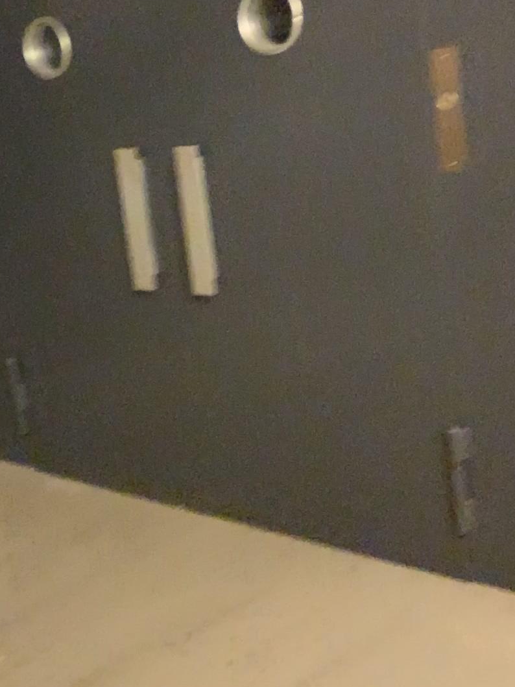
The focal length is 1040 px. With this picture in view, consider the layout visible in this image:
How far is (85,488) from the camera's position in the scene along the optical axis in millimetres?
3730

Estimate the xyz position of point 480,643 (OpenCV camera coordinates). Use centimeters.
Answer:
(53, 72, 261)

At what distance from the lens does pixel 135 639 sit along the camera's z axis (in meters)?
2.80

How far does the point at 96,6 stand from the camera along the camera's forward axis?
3.11 meters

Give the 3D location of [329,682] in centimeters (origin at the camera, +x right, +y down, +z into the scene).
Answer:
(17, 79, 254)

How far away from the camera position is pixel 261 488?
334cm

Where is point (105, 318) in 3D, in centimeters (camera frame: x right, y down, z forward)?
(-52, -9, 353)

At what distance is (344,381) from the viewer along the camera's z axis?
118 inches

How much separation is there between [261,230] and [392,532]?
939mm

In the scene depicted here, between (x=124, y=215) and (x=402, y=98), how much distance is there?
1.08 meters

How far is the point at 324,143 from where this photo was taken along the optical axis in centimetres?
277

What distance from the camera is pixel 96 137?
330cm

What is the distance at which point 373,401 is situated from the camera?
2955 mm

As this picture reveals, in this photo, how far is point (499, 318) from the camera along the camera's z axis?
264 centimetres
